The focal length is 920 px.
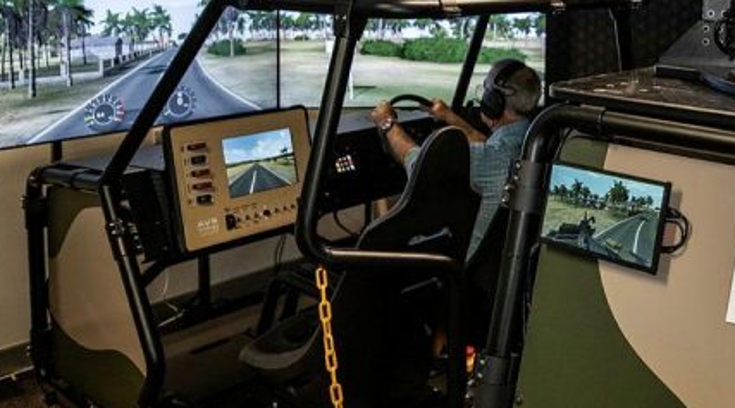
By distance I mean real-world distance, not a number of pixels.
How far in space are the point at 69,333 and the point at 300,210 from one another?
1283 millimetres

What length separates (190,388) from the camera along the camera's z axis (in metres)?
3.06

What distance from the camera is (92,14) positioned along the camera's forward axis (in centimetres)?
340

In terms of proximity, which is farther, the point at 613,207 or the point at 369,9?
the point at 369,9

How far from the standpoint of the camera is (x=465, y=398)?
2626 mm

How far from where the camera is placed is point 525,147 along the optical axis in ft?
4.23

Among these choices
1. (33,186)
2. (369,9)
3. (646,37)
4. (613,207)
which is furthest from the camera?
(646,37)

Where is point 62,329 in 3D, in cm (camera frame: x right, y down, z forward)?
(-93, 38, 294)

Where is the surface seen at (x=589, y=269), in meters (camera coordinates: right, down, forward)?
(0.30, 0.09, 1.23)

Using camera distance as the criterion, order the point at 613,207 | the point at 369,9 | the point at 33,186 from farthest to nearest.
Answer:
the point at 33,186, the point at 369,9, the point at 613,207

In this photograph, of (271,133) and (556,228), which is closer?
(556,228)

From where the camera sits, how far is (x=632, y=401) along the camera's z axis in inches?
46.2

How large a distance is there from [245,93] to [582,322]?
298 cm

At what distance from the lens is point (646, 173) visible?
3.89 feet

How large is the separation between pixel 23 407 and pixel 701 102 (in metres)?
3.10

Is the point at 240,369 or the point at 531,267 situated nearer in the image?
the point at 531,267

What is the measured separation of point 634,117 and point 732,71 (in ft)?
1.36

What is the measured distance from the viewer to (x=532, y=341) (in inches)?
50.8

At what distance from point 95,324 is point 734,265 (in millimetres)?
2115

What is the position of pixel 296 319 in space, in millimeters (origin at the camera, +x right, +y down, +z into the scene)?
(-200, 329, 2706)

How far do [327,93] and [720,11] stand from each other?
0.81 metres

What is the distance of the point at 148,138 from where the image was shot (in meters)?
4.04

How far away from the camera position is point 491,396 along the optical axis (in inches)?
51.7
